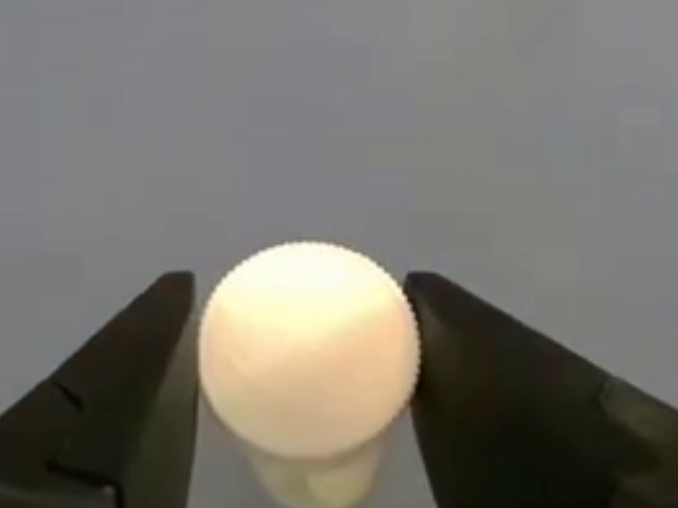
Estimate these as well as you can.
The point at column 485, row 29 vs the point at column 369, row 426, which is nearer the lens?
=> point at column 369, row 426
Give the 3D distance separating the white cap located at column 308, row 344 and the point at column 485, row 29. [meters] Just the number.
=> 0.136
Depth of the white cap located at column 308, row 344 from the viewer (meters)? Just the number.
=> 0.096
Say the depth of the point at column 204, row 24. [meters] Just the number.
=> 0.206
What distance is the point at column 241, row 199 from the camera at (meters)? Just the number.
=> 0.186
